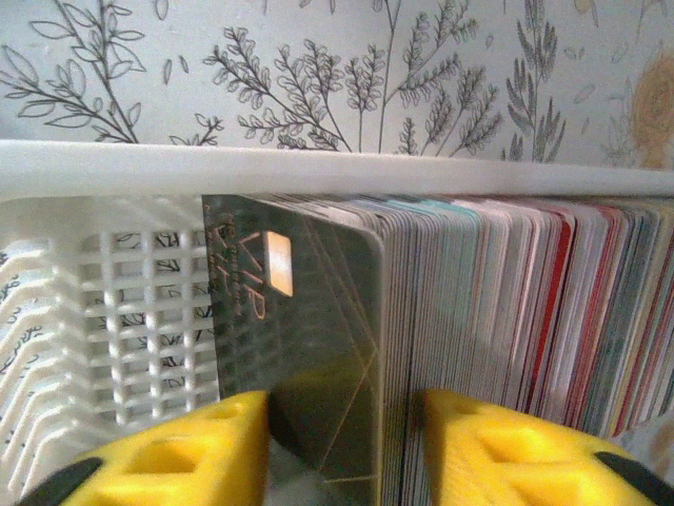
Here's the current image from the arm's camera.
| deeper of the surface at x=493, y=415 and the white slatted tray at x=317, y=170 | The white slatted tray at x=317, y=170 |
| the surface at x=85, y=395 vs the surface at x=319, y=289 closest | The surface at x=319, y=289 |
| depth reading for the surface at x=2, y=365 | 10.3cm |
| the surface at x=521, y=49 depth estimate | 14.8cm |
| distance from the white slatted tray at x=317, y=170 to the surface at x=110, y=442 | 9.9cm |
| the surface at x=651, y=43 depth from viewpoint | 18.0cm |
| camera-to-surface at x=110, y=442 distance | 11.9cm |
